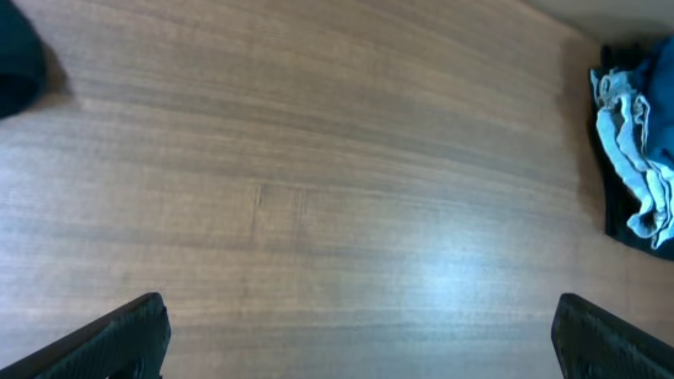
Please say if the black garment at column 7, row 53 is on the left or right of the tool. left
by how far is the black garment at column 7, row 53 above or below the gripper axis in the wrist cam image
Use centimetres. up 3.5
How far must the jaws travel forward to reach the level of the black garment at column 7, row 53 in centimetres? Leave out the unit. 15.4
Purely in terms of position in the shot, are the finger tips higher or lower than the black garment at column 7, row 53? lower
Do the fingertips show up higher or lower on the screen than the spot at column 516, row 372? higher
